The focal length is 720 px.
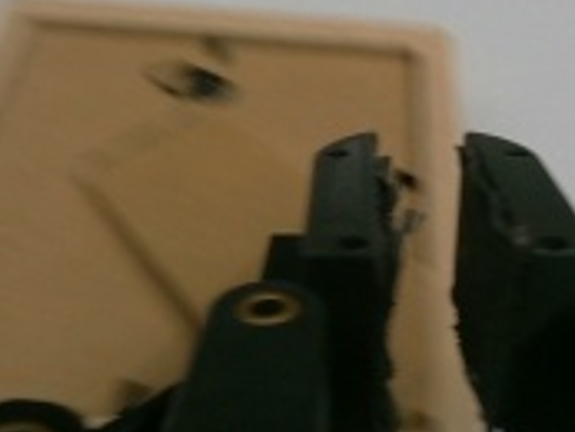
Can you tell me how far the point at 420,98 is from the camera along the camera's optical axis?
179 millimetres

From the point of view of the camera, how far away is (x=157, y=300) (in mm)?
148

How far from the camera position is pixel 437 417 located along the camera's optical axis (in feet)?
0.443

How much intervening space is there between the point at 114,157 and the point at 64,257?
26mm

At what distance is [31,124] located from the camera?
0.175 m

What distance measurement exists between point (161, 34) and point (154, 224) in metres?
0.060

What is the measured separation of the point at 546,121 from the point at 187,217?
11.9cm

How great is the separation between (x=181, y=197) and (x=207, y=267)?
0.072ft

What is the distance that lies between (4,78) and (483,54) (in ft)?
0.468

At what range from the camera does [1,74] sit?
18.3 cm

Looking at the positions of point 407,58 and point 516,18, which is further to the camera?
point 516,18

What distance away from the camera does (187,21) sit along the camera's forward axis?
0.638 ft

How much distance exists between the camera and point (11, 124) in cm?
17.5

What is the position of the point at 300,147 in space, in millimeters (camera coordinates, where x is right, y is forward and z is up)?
(4, 172, 16)

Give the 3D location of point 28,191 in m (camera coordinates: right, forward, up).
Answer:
(-0.057, 0.165, 0.006)

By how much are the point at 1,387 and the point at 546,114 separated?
0.164 m

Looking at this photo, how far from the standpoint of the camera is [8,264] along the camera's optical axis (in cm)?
15.6

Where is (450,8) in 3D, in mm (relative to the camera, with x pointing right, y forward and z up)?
(57, 243, 72)

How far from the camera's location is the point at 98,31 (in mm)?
192
